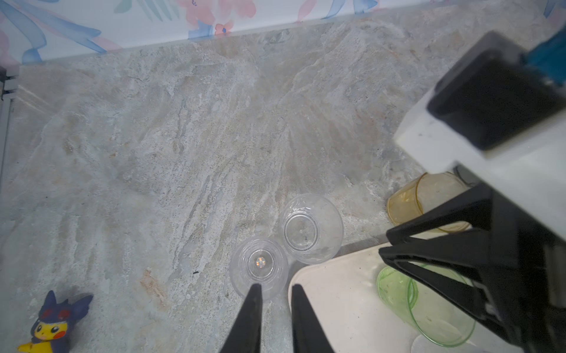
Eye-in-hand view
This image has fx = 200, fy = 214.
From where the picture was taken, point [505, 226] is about 10.1 cm away.
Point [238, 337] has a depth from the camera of 6.3 cm.
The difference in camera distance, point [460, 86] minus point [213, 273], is -20.2 cm.
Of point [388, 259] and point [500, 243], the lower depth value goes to point [500, 243].
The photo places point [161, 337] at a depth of 25.4 cm.
